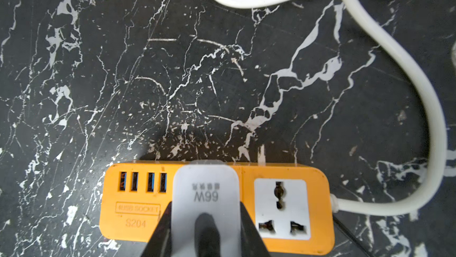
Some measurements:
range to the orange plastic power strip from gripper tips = 71 mm
